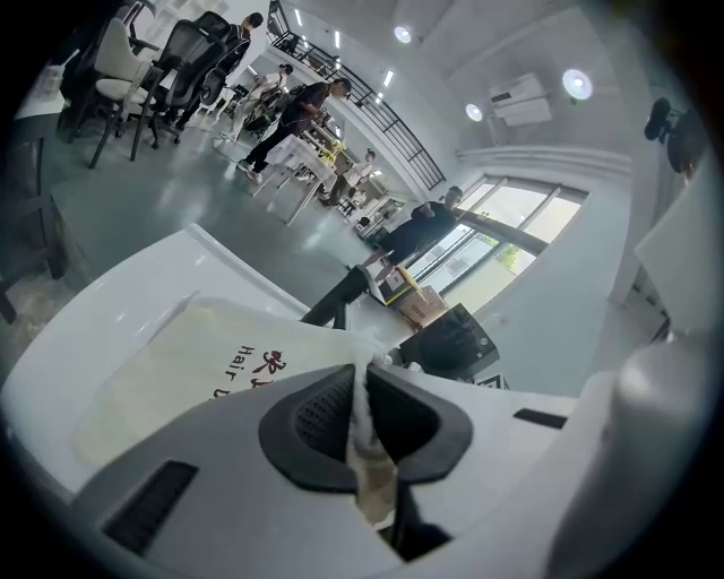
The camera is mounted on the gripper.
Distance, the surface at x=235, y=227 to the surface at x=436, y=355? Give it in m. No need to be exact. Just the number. 2.0
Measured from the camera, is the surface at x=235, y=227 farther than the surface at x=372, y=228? Nope
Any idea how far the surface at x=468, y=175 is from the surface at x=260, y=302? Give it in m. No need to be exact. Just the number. 6.3
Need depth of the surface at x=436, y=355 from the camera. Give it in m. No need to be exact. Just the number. 1.5
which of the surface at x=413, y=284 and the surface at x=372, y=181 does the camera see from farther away surface at x=372, y=181
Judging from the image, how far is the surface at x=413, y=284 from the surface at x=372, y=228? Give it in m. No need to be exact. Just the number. 3.5
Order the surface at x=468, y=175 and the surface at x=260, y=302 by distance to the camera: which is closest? surface at x=260, y=302
